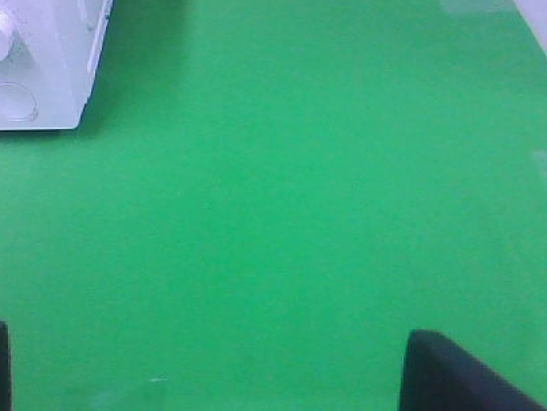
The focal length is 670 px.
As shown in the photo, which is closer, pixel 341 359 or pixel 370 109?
pixel 341 359

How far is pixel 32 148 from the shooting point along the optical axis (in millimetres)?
511

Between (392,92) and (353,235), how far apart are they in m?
0.162

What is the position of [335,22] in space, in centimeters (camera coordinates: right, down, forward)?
(5.8, -17.2, 63.8)

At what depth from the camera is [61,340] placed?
39.8 centimetres

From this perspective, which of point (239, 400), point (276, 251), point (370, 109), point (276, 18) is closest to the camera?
point (239, 400)

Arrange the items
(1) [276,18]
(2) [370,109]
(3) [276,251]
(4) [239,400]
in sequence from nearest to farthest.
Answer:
(4) [239,400] → (3) [276,251] → (2) [370,109] → (1) [276,18]

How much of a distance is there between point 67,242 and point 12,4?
0.161 meters

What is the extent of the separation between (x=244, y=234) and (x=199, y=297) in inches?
2.33

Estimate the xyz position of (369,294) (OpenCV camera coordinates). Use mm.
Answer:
(60, 56, 429)

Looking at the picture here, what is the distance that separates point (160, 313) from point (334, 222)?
0.449ft

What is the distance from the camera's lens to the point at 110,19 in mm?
637

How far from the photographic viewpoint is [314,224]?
1.531 feet

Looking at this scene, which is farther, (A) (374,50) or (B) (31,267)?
(A) (374,50)

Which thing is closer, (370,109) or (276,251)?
(276,251)

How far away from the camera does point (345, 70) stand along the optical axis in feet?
1.925

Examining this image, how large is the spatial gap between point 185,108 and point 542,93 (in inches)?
11.44

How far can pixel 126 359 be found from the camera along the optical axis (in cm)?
39.1

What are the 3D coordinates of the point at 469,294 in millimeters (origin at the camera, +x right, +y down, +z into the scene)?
(121, 55, 432)

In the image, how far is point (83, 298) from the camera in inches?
16.47

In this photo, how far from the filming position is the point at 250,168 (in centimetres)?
50.2

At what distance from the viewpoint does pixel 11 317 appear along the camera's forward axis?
0.407 metres

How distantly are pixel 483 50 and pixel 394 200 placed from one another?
20.7 centimetres
